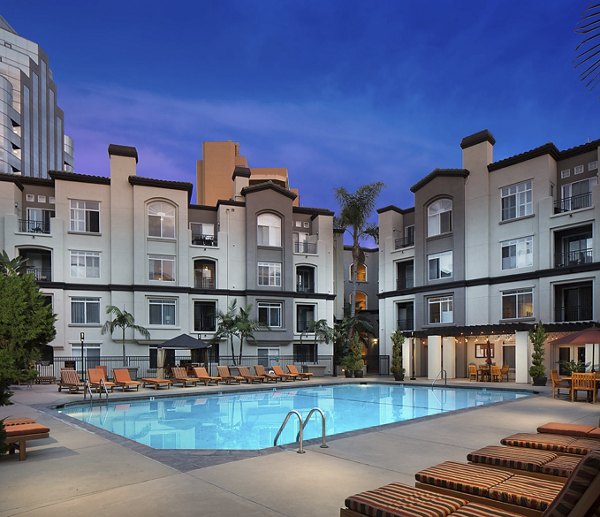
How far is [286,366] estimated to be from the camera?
107 ft

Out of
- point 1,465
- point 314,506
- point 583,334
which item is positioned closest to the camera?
point 314,506

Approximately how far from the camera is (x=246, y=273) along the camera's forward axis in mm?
34906

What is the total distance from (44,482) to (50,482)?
83 millimetres

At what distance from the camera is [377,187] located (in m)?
36.4

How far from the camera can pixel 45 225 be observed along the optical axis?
31859 mm

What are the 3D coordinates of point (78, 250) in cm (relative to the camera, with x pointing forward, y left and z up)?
(3092, 1404, 51)

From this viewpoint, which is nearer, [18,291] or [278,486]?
[278,486]

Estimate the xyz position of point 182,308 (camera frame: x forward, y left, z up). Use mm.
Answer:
(32438, 7815, -3326)

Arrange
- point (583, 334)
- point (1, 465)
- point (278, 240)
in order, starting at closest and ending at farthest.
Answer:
point (1, 465), point (583, 334), point (278, 240)

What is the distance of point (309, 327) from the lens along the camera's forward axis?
35.1 meters

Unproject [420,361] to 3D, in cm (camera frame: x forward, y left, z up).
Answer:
(3359, -830, -710)

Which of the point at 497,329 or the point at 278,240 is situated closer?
the point at 497,329

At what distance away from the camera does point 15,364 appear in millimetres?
8477

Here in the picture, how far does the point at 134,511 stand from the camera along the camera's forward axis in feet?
18.6

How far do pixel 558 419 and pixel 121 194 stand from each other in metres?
27.9

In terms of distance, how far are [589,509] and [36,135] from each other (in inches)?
2925

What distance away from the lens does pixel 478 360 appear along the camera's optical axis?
30.6 metres

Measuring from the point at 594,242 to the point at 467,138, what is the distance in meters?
10.0

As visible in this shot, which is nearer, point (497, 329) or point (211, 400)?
point (211, 400)

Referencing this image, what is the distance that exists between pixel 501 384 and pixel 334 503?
21.9 metres

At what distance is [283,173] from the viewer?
184ft

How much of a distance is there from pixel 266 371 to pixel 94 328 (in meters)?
11.1
